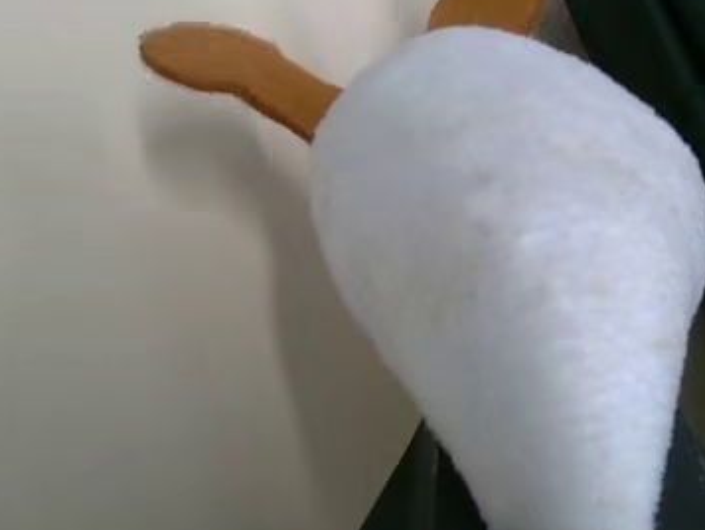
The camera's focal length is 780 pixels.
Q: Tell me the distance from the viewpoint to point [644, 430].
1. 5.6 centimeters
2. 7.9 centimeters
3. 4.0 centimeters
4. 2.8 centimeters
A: 1
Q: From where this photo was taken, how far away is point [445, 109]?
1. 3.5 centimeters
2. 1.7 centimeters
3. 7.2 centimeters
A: 3
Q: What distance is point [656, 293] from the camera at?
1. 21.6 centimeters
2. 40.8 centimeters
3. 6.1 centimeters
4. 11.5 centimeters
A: 3
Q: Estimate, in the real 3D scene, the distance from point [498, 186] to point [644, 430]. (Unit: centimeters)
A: 2.3 centimeters.
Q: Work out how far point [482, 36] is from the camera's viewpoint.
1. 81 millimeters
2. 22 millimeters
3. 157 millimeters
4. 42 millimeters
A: 1
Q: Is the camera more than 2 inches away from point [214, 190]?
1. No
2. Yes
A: 2
